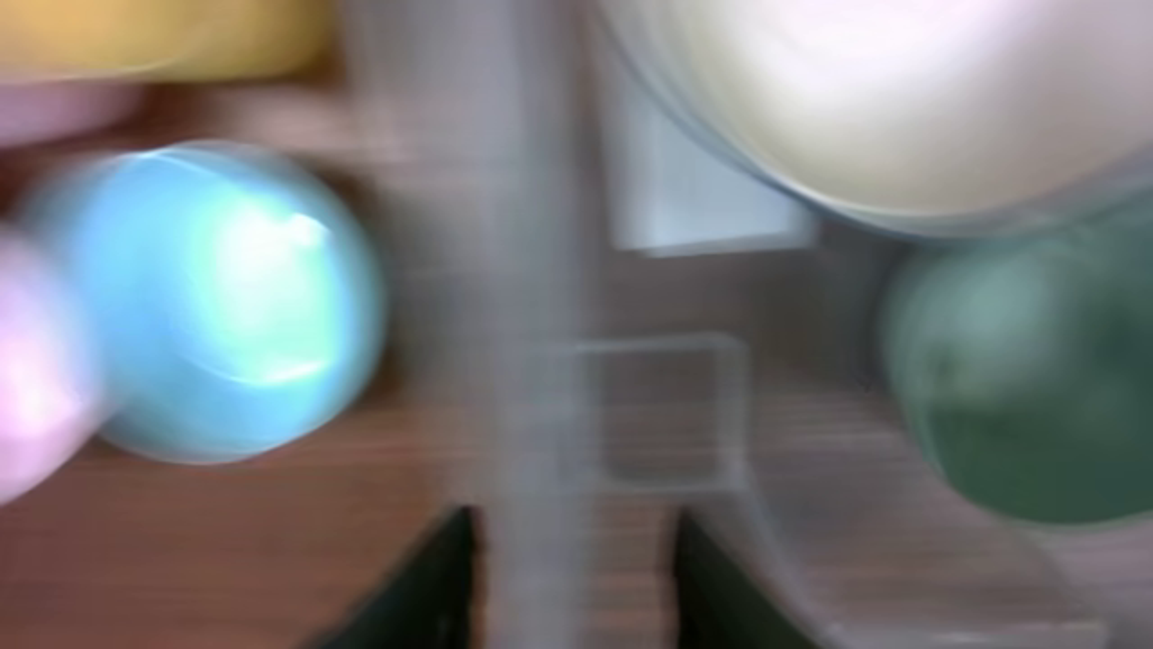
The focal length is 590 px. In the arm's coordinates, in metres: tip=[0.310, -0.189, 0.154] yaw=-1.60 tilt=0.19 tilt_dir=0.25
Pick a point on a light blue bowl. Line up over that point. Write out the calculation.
Light blue bowl: pixel (213, 251)
Spot straight below the gripper: (596, 299)
Error right in the image ≈ -0.172 m
Error up in the image ≈ 0.018 m
Image right, in the arm's axes = (cos(yaw), sin(yaw)) = (cos(-1.60), sin(-1.60)) = (-0.029, -1.000)
Image up, in the arm's axes = (-sin(yaw), cos(yaw)) = (1.000, -0.029)
Move = error right * image right + error up * image up = -0.172 * (-0.029, -1.000) + 0.018 * (1.000, -0.029) = (0.023, 0.171) m
Target = tip + move = (0.310, -0.189) + (0.023, 0.171) = (0.333, -0.018) m
Length of the move = sqrt(0.023^2 + 0.171^2) = 0.173 m
Lined up before the move (within 0.02 m)? 0.173 >= 0.02, so no
